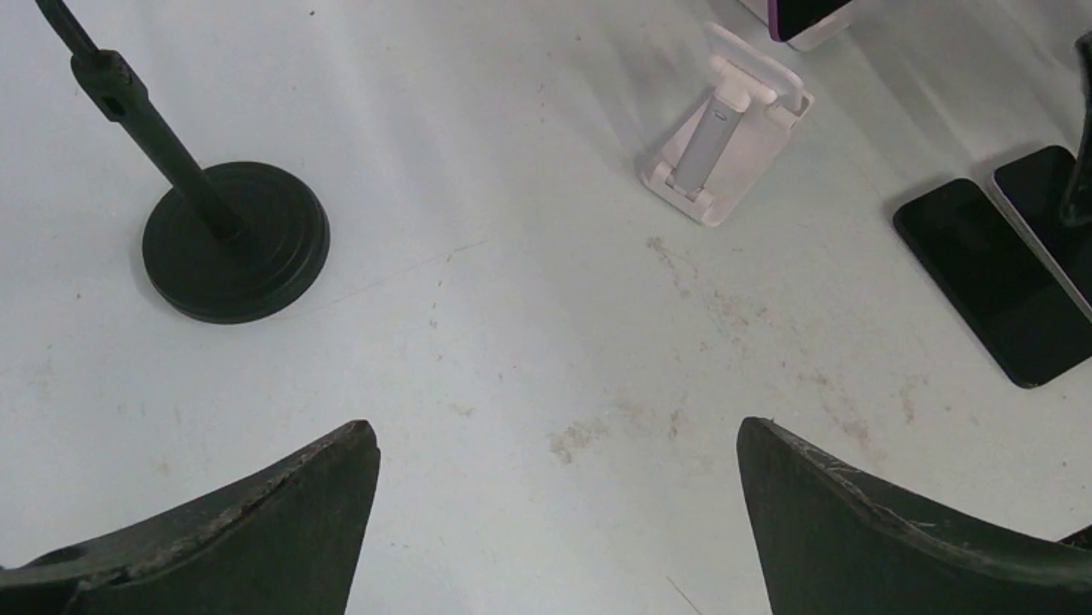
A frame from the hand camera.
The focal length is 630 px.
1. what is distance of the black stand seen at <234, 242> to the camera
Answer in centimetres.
39.1 cm
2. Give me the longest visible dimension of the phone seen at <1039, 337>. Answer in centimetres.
14.7 cm
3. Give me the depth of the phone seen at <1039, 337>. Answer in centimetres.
41.0 cm
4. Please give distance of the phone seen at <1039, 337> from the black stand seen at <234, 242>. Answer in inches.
20.5 in
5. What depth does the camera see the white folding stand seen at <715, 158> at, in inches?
15.6 in
